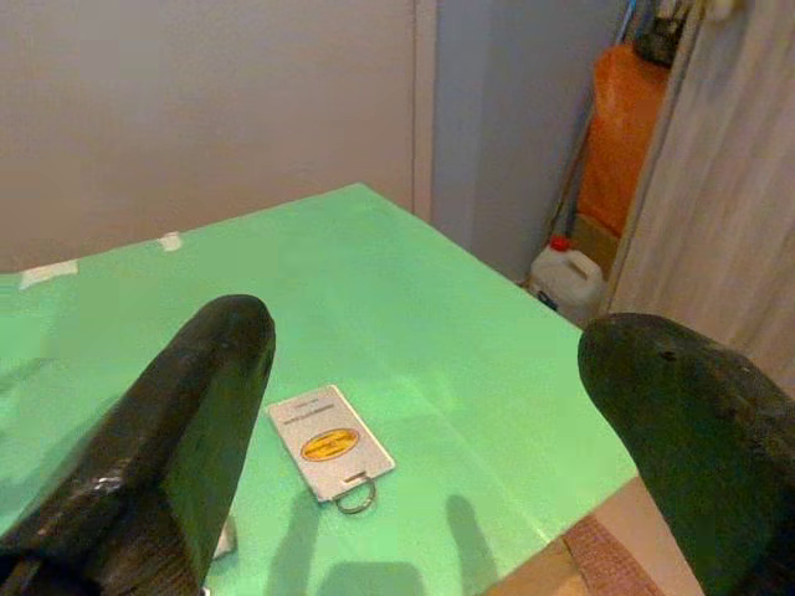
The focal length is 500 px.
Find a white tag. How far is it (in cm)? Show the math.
Position in the image: (328, 443)
Edges: (294, 459), (360, 420)
Size in the image = √((360 - 294)² + (459 - 420)²) = 77 px
Real size ≈ 4.6 cm
Depth = focal length × real size / size in the image = 500 × 4.6 / 77 = 29.9 cm
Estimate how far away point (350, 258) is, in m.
0.483
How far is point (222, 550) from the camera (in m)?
0.245
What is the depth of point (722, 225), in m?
0.639
